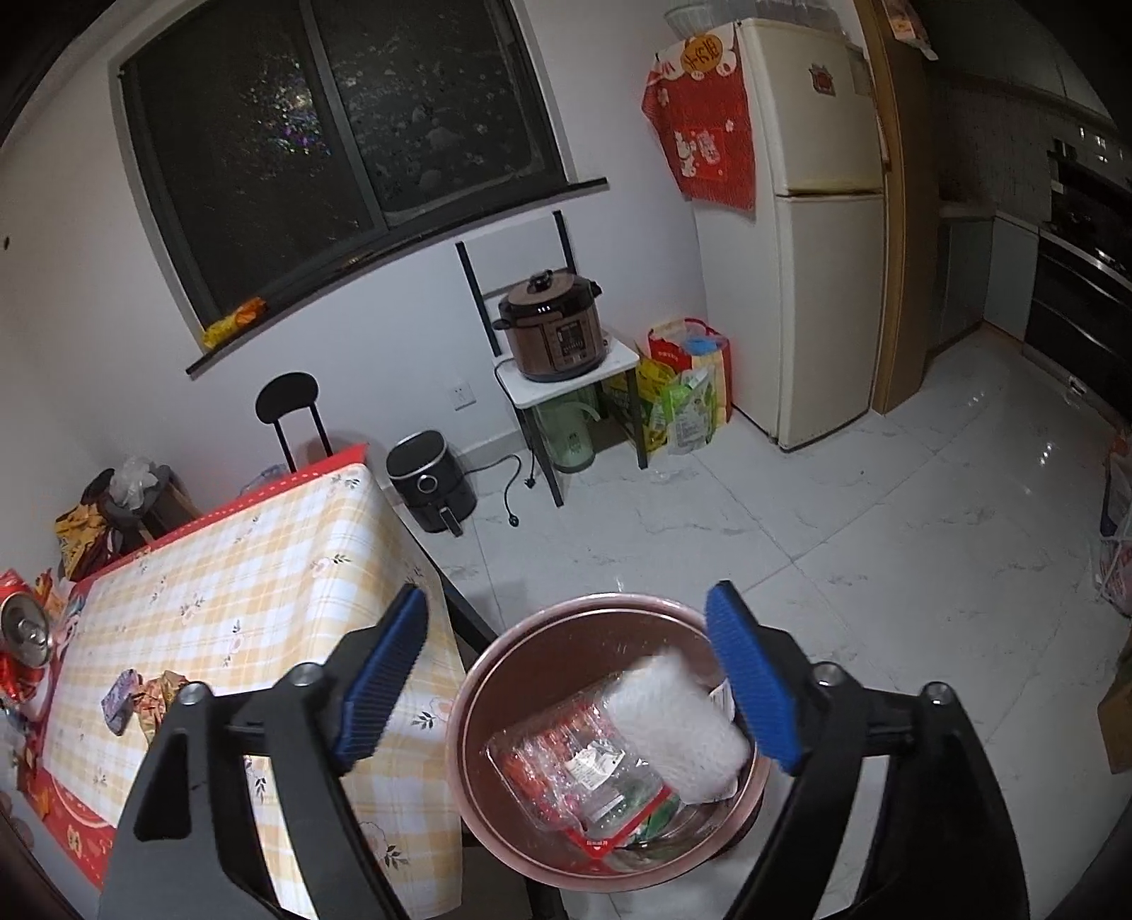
(1) Estimate the camera-relative 3D coordinates of the pressure cooker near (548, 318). Units: centimetres. Axes: x right, y down, z forward.
Solution: (-3.9, -39.3, 107.4)
